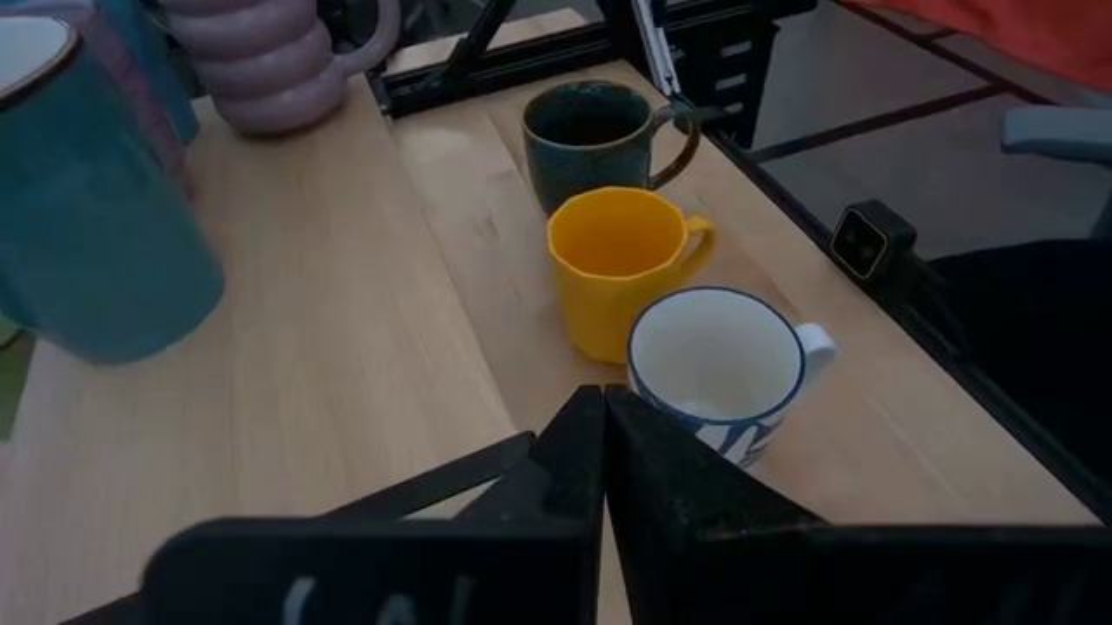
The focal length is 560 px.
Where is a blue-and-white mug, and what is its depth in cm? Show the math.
Location: (723, 363)
Edges: (652, 305), (788, 403)
Apparent size = √((788 − 652)² + (403 − 305)²) = 168 px
Physical size ≈ 8.5 cm
Distance from the camera = focal length × physical size / apparent size = 560 × 8.5 / 168 = 28.3 cm
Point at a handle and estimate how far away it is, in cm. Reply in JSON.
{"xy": [360, 59], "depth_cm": 39.8}
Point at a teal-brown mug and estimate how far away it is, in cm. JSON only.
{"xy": [593, 122], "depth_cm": 46.5}
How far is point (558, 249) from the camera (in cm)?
37.9
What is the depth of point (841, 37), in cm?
245.8
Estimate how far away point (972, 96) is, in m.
2.05
